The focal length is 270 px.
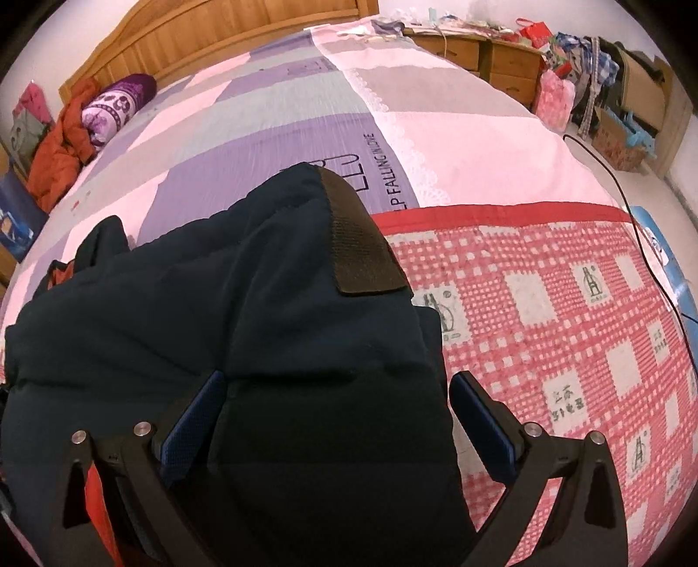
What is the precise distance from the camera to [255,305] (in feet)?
0.404

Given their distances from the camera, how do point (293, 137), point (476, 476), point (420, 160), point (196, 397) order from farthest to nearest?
point (293, 137), point (420, 160), point (476, 476), point (196, 397)

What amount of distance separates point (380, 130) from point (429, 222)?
6.62 inches

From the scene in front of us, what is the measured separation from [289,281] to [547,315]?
0.175 meters

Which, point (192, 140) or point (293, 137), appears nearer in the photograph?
point (293, 137)

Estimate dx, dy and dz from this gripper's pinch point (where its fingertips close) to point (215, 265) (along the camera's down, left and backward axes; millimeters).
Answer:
(-54, 81, -23)

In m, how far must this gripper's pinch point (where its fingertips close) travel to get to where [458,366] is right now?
0.068

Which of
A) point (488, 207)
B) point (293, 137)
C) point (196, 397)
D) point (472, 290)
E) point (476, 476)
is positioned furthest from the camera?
point (293, 137)

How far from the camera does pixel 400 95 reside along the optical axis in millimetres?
348

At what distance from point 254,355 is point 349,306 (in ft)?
0.160

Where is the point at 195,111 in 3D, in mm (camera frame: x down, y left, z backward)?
(-477, 388, -494)

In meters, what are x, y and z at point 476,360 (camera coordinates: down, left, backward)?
(0.040, -0.080, -0.144)

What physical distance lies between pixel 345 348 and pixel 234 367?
5.4cm

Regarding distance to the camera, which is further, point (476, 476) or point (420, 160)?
point (420, 160)

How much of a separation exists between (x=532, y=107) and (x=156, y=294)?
2.102 meters

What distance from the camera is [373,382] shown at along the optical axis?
10.2 cm

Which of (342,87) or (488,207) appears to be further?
(342,87)

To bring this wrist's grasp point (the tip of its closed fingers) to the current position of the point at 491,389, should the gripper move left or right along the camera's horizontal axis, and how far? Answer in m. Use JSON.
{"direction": "right", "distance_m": 0.086}

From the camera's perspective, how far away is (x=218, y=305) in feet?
0.467

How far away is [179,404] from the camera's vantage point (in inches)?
3.20

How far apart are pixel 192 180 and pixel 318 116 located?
0.199 metres

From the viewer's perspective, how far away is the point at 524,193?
0.212 metres

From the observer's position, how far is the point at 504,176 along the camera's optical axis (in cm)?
22.7

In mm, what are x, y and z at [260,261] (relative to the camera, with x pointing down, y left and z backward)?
(-17, 45, -137)

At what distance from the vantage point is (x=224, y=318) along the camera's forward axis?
141mm

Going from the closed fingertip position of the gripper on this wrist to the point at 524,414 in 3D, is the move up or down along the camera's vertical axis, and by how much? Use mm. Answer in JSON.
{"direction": "down", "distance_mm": 36}

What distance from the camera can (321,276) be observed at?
12.4 cm
